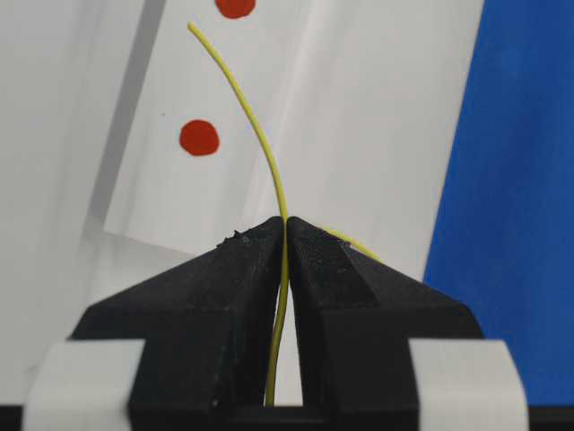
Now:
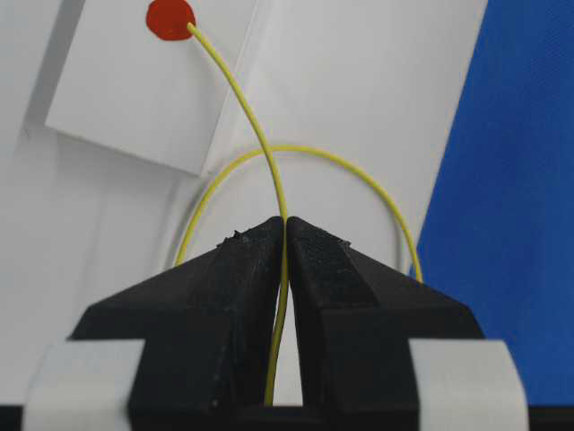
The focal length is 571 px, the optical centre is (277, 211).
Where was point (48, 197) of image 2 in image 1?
[107, 286]
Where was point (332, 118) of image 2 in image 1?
[337, 204]
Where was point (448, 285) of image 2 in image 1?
hidden
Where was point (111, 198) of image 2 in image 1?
hidden
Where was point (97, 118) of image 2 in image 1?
[144, 223]
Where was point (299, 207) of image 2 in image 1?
hidden
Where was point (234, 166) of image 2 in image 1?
hidden
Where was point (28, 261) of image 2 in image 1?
hidden
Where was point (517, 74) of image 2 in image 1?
[495, 152]
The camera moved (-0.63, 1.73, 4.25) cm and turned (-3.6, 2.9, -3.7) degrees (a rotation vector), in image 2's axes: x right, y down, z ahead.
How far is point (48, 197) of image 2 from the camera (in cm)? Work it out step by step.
Match in image 1: (107, 286)
Lens distortion: small
Corrected for the turn = (107, 286) rotated by (3.6, -2.9, 3.7) degrees = (73, 239)
Shift in y = 239 − 197 = 42 px
Pixels from centre = 239 − 211 = 28 px
Depth = (focal length × move down − pixels from centre × move ahead) / shift = (571 × 1.73 − 28 × 4.25) / 42 = (987.83 − 119) / 42 = 868.83 / 42 = 20.7 cm
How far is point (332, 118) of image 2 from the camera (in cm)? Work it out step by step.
Match in image 1: (337, 204)
Lens distortion: small
Corrected for the turn = (337, 204) rotated by (3.6, -2.9, 3.7) degrees = (310, 171)
Shift in y = 171 − 118 = 53 px
Pixels from centre = 171 − 211 = -40 px
Depth = (focal length × move down − pixels from centre × move ahead) / shift = (571 × 1.73 − (-40) × 4.25) / 53 = (987.83 − (-170)) / 53 = 1157.83 / 53 = 21.8 cm
